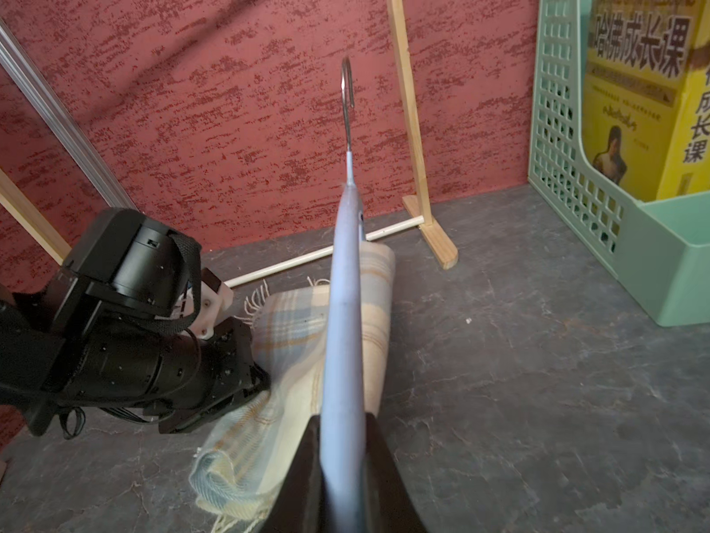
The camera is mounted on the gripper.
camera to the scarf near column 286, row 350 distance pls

Maybe 36.6 centimetres.

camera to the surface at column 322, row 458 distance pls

Maybe 7.2 centimetres.

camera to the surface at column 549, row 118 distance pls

Maybe 44.4 centimetres.

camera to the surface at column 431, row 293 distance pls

Maybe 41.0 centimetres.

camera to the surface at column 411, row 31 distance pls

Maybe 45.4 centimetres.

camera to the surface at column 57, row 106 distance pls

Maybe 56.2 centimetres.

